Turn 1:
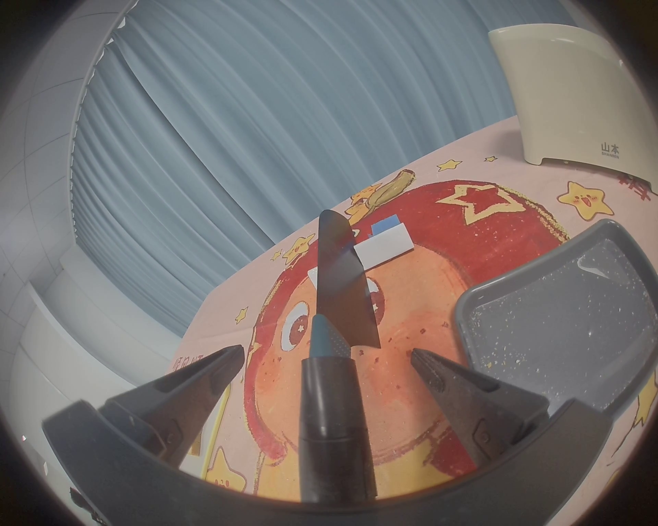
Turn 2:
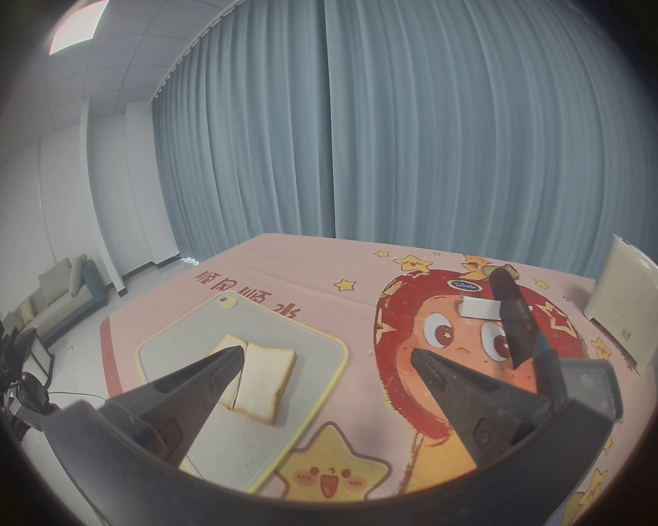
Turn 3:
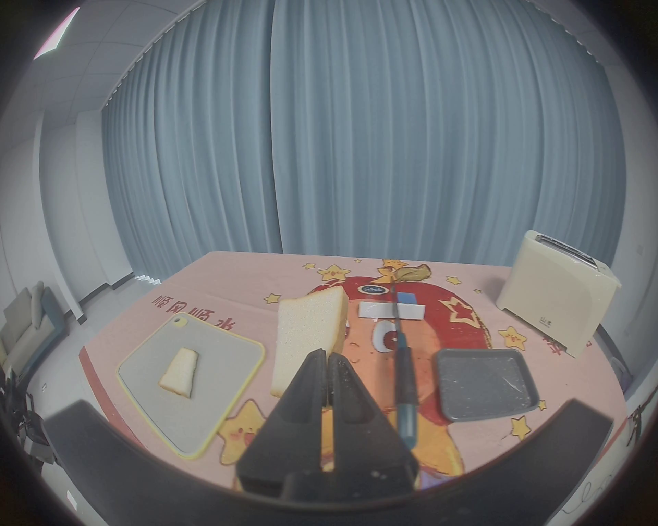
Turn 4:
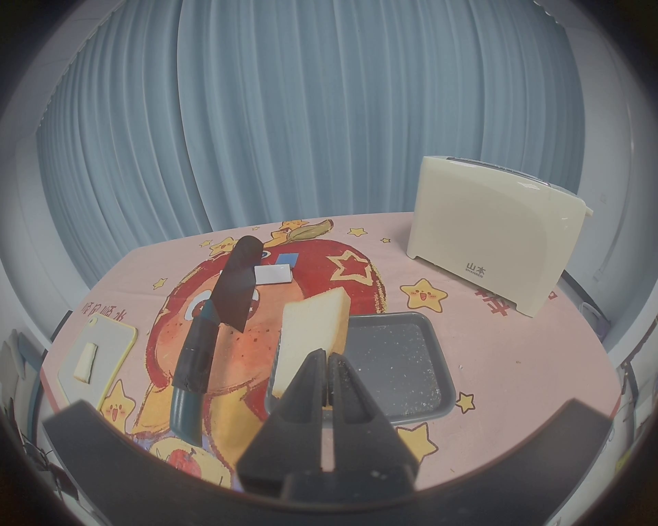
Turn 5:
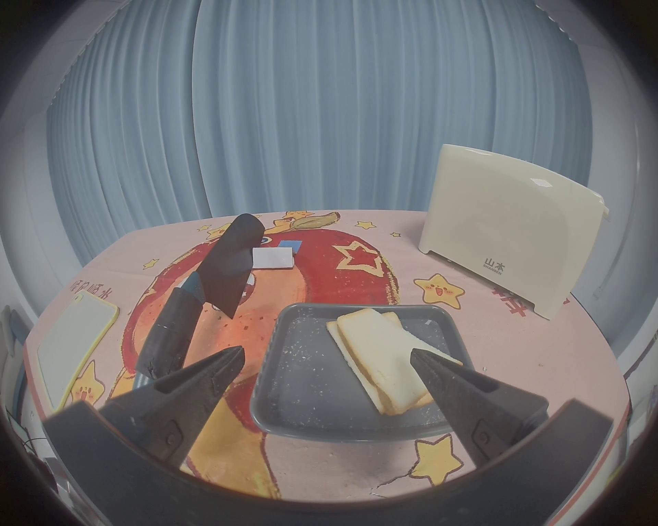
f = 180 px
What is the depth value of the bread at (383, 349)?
around 109 mm
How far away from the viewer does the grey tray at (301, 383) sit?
around 109 mm
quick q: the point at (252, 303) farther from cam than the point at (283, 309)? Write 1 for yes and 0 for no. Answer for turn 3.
1
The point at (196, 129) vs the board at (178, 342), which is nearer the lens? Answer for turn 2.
the board at (178, 342)
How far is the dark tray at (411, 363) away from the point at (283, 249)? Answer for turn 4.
around 285 mm
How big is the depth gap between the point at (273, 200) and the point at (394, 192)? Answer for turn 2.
around 344 mm
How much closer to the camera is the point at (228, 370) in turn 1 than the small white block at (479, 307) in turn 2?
121 mm
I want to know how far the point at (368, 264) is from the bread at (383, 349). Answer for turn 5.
around 140 mm
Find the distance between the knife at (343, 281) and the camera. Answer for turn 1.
around 134 mm
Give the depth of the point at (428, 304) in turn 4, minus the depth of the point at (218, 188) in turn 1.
-644 mm
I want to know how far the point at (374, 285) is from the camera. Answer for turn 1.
around 164 mm
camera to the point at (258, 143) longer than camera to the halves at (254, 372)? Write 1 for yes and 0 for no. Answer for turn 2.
1
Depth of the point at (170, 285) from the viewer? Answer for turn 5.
around 206 mm
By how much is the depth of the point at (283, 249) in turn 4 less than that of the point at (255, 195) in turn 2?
928 mm
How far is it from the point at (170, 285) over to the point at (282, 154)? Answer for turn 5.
around 794 mm
